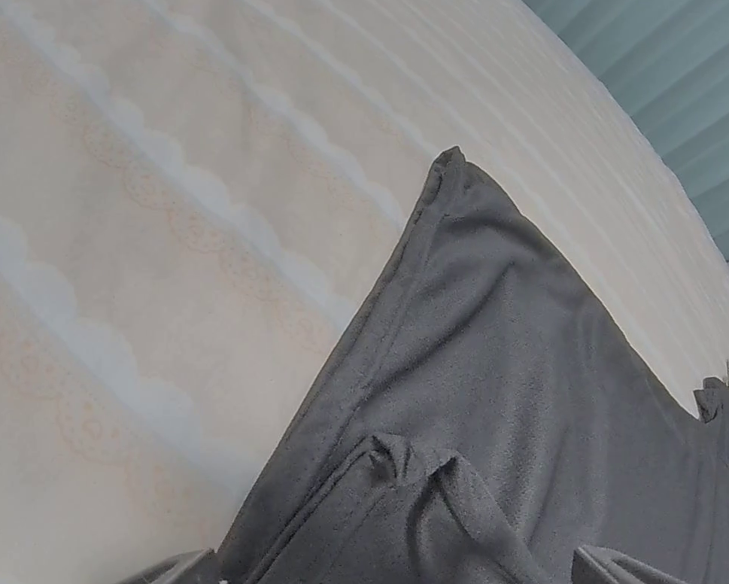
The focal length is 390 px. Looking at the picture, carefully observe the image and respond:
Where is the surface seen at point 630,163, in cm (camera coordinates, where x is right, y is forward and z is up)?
(50.6, 66.5, 27.0)

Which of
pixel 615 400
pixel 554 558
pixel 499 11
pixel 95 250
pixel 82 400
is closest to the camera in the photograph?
pixel 82 400

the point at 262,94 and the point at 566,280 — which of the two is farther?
the point at 566,280

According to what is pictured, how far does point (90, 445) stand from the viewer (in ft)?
0.328

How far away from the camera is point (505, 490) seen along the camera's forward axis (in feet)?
0.520

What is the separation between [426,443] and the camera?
15.2cm

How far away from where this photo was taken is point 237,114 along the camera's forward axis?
197 mm

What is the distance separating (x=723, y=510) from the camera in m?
0.284

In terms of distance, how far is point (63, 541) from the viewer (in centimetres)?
8.3

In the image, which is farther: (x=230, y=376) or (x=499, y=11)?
(x=499, y=11)

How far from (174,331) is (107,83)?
0.138m

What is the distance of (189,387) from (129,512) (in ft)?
0.147

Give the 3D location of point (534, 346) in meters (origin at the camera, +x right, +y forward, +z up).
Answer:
(0.100, 0.218, -0.030)

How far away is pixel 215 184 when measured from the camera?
16.9 cm

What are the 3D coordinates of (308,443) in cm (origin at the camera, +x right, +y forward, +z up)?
(-2.0, 13.0, -5.3)

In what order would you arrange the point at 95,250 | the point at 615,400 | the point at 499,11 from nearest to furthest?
the point at 95,250 < the point at 615,400 < the point at 499,11

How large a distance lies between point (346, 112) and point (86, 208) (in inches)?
6.46

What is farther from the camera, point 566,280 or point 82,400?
point 566,280

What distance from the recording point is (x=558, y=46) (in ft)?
2.964

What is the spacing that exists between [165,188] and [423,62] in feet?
0.945

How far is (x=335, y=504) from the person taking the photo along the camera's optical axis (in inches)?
4.84

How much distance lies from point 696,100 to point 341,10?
1521 mm

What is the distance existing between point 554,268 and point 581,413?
0.354 feet
